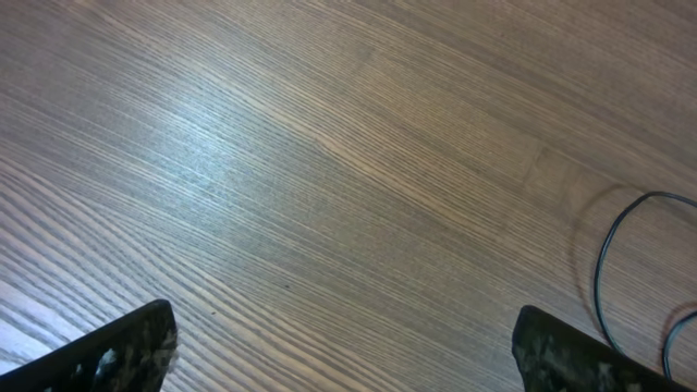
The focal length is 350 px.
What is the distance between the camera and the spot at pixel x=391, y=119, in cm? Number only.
29.0
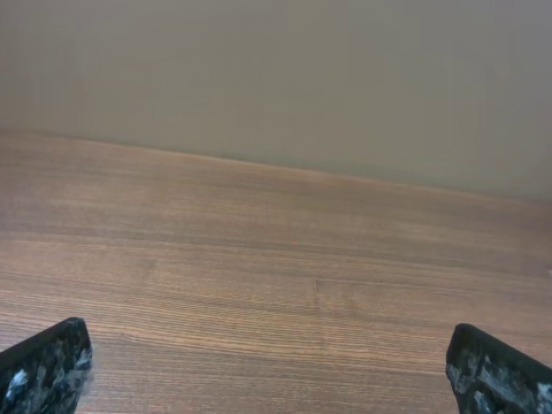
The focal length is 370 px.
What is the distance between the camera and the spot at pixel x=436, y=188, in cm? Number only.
66.3
